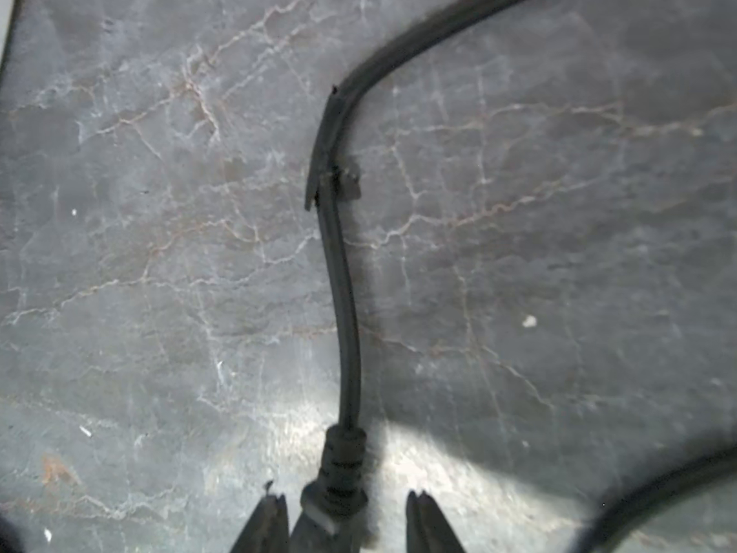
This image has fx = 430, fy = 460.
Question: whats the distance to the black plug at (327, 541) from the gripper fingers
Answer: About 1.5 centimeters.

